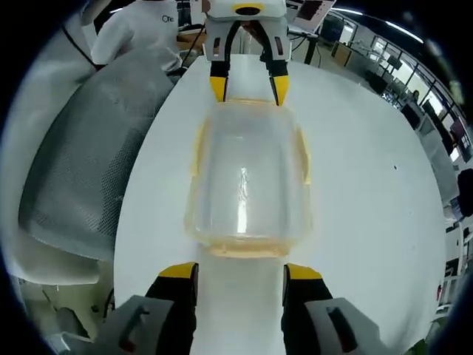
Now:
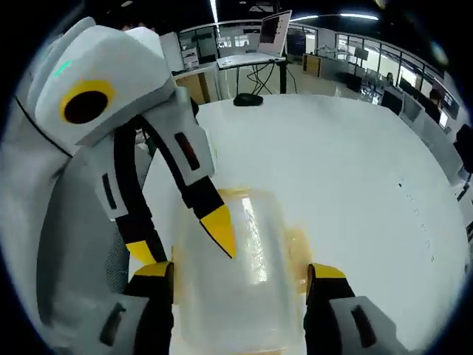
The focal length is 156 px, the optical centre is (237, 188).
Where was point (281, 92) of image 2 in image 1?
[305, 62]
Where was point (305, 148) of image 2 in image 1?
[319, 107]
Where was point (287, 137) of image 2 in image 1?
[304, 95]
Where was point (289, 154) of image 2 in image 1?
[304, 106]
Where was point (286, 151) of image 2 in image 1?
[302, 104]
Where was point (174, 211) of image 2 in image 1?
[193, 125]
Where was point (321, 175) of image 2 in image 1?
[329, 130]
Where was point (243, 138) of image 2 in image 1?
[266, 85]
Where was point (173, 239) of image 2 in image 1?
[188, 147]
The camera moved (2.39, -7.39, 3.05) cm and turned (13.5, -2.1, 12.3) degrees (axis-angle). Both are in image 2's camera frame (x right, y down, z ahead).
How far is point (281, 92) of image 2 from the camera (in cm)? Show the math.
Match in image 1: (305, 62)
Lens distortion: too large to triangulate
Depth: about 71.7 cm
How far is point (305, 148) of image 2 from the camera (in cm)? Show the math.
Match in image 1: (319, 107)
Lens distortion: too large to triangulate
Depth: about 30.9 cm
